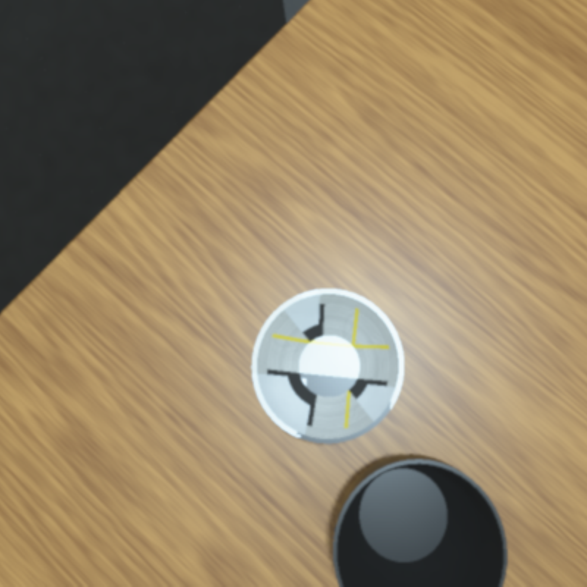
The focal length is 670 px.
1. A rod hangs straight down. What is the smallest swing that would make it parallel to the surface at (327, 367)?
approx. 90 degrees
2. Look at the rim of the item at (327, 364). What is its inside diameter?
approx. 93 mm
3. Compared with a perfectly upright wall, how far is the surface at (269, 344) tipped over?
approx. 26 degrees
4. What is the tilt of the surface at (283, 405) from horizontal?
approx. 63 degrees
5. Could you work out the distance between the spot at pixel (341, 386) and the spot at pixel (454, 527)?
approx. 119 mm
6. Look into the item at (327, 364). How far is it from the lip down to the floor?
approx. 45 mm
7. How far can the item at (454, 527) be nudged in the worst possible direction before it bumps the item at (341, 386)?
approx. 19 mm
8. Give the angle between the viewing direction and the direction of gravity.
approx. 9 degrees
